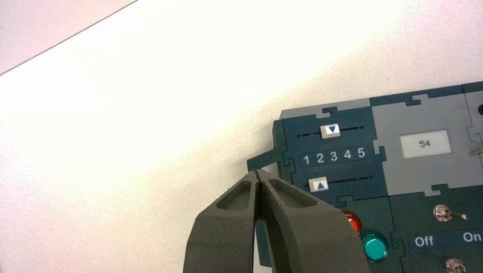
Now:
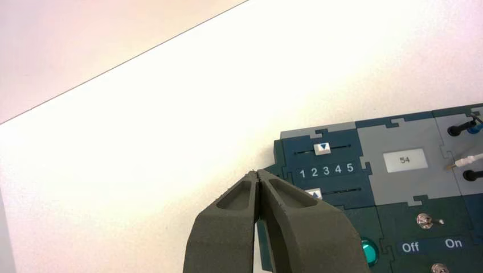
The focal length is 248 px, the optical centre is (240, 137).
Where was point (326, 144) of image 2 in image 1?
[335, 126]
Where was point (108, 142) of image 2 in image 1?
[84, 119]
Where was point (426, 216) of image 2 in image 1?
[444, 208]
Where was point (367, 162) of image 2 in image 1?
[381, 147]
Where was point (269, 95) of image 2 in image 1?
[267, 63]
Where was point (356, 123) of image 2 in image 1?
[371, 100]
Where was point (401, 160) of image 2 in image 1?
[421, 143]
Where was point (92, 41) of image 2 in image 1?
out of view
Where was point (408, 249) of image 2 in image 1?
[421, 244]
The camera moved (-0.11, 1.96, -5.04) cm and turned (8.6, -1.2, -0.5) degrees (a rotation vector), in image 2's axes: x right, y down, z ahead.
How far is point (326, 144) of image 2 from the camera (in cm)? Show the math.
In image 1: (335, 126)
Lens distortion: small
Corrected for the turn = (335, 126) rotated by (-8.6, 1.2, 0.5) degrees = (341, 164)
Parallax in y = 164 - 144 = 20 px
Pixels from centre = 164 - 137 = 27 px
Depth = (focal length * move down - pixels from centre * move ahead) / parallax = (248 * 1.96 - 27 * (-5.04)) / 20 = (486.08 - (-136.08)) / 20 = 622.16 / 20 = 31.1 cm
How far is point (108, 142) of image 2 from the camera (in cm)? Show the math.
In image 1: (84, 119)
Lens distortion: small
Corrected for the turn = (84, 119) rotated by (-8.6, 1.2, 0.5) degrees = (91, 155)
Parallax in x = 91 - 108 = -17 px
Pixels from centre = 91 - 240 = -149 px
Depth = (focal length * move right - pixels from centre * move ahead) / parallax = (248 * (-0.11) - (-149) * (-5.04)) / (-17) = (-27.28 - 750.96) / (-17) = -778.24 / (-17) = 45.8 cm
